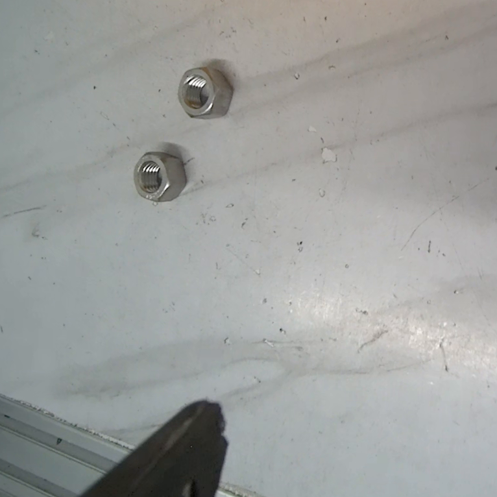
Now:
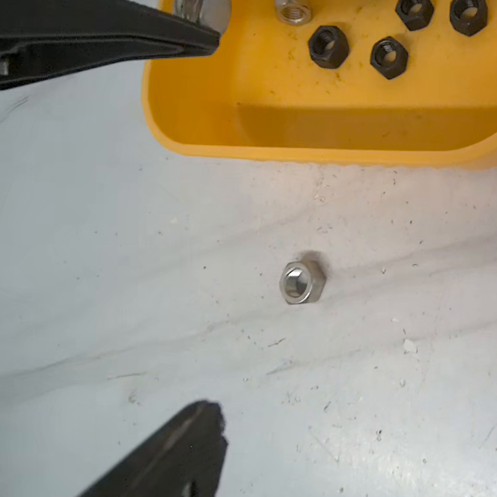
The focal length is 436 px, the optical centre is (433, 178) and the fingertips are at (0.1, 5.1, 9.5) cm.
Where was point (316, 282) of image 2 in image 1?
[221, 92]
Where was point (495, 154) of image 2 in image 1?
out of view
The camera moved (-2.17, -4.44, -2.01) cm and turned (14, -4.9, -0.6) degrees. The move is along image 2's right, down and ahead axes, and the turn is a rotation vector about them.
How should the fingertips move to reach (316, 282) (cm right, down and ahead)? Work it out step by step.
Match in image 1: (221, 92)
Lens distortion: small, but non-square pixels can throw off triangulation
Depth ≈ 26.0 cm
Right of the camera ≈ -7.0 cm
Down from the camera ≈ 5.8 cm
From the fingertips = (right, down, depth) - fingertips = (-7.0, 5.8, 26.0) - (0.1, 5.1, 9.5) = (-7.1, 0.7, 16.5) cm
Between the fingers? no
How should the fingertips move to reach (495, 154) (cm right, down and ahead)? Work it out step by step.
Match in image 1: out of view, so can't triangulate
Depth ≈ 18.6 cm
Right of the camera = (x - centre x) * depth / focal length = (495 - 433) * 18.6 / 436 = 2.6 cm
Down from the camera = (y - centre y) * depth / focal length = (154 - 178) * 18.6 / 436 = -1.0 cm
From the fingertips = (right, down, depth) - fingertips = (2.6, -1.0, 18.6) - (0.1, 5.1, 9.5) = (2.5, -6.1, 9.1) cm
Between the fingers? no
